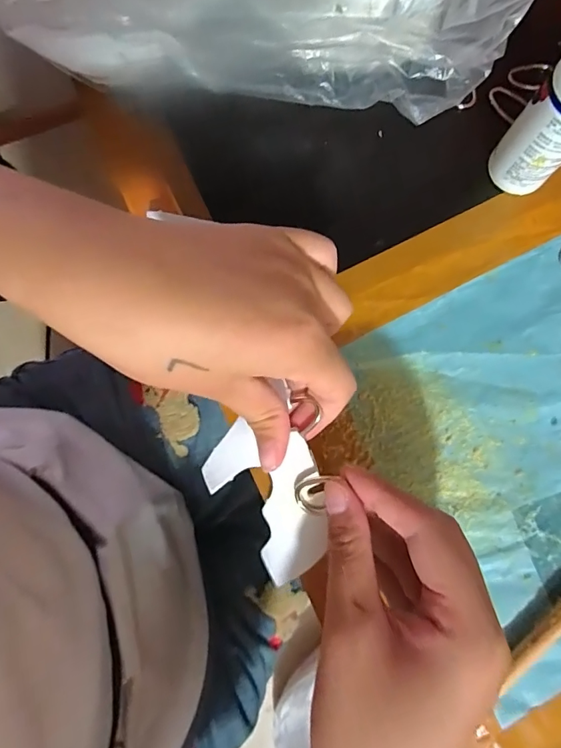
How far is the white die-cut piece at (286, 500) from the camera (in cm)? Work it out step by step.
Edges: (230, 427), (321, 558)
Physical size ≈ 8.0 cm
Apparent size = √((321 − 230)² + (558 − 427)²) = 160 px
Focal length ≈ 460 px
Distance = focal length × physical size ÷ apparent size = 460 × 8.0 ÷ 160 = 23.0 cm
